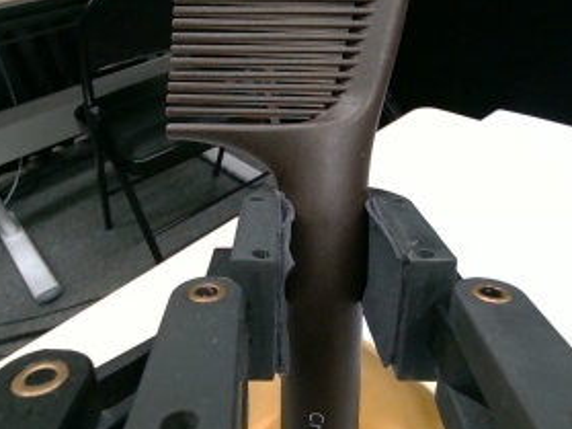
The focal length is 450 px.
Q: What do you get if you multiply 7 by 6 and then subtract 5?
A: You get 37, because 7 times 6 is 42 and 42 minus 5 is 37.
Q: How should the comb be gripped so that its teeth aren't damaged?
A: By the handle, clear of the teeth.
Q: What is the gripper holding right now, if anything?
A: It is holding a dark brown comb by its handle.
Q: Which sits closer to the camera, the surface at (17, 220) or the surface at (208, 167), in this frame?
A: the surface at (17, 220)
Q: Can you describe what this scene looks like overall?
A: A dark gripper is in the foreground above a white tabletop, with a brown wide-toothed comb upright between its jaws. Something yellowish-orange and rounded is on the table below. Behind the table there is a black folding chair on a grey floor.
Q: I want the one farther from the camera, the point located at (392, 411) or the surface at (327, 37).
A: the point located at (392, 411)
